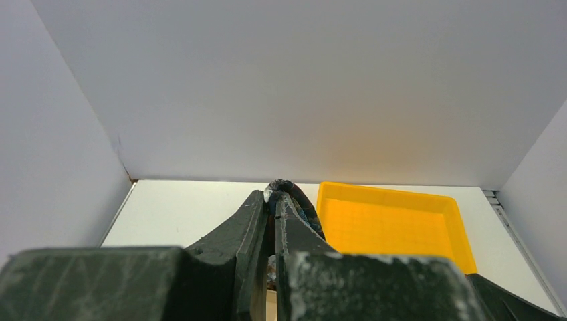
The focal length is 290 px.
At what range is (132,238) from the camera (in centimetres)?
79.2

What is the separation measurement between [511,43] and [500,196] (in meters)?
0.503

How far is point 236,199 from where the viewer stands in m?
0.885

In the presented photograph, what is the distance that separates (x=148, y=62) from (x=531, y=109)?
3.051 feet

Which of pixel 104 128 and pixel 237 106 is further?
pixel 104 128

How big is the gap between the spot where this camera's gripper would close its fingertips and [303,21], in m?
0.540

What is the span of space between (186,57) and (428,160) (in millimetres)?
706

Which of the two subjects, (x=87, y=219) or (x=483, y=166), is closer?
(x=87, y=219)

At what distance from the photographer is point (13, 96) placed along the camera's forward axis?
56.8 centimetres

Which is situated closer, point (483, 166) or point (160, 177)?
point (483, 166)

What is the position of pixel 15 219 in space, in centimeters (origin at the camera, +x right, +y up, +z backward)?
(-53.9, -11.3, -57.9)

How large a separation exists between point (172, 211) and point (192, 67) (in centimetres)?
42.6

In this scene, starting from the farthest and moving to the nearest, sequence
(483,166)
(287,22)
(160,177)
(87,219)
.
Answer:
(160,177) > (483,166) > (87,219) > (287,22)

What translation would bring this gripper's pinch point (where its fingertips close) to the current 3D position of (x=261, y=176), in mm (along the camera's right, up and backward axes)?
(-61, -24, -777)

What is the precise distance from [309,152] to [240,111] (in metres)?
0.232

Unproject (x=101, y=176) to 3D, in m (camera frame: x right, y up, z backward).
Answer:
(-0.520, -0.037, -0.829)

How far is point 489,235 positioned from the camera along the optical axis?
77.0cm

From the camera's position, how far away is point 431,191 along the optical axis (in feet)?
2.915

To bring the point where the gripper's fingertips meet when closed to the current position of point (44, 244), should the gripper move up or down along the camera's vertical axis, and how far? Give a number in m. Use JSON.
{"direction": "down", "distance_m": 0.164}

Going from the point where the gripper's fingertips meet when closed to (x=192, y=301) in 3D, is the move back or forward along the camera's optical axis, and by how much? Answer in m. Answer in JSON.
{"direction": "back", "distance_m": 0.107}

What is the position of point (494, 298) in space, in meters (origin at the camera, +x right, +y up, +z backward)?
(0.230, -0.145, -0.309)

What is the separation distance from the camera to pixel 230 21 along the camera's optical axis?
0.598 meters

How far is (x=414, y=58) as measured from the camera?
2.059 ft

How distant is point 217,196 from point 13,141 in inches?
19.32

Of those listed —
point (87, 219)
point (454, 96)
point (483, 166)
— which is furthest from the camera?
point (483, 166)

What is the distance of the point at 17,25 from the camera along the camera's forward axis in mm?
570

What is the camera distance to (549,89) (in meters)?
0.659
